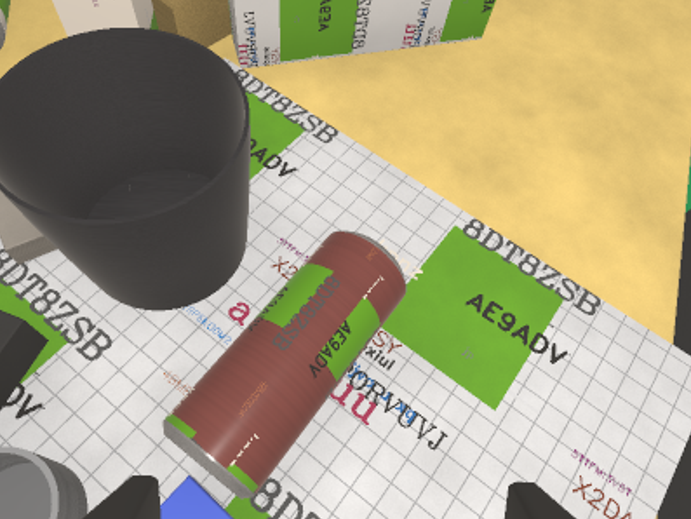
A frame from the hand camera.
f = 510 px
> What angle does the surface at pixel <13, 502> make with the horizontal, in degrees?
0 degrees
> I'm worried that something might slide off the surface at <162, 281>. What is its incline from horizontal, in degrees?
85 degrees
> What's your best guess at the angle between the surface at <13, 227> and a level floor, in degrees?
0 degrees
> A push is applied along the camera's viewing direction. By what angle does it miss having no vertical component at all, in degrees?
59 degrees
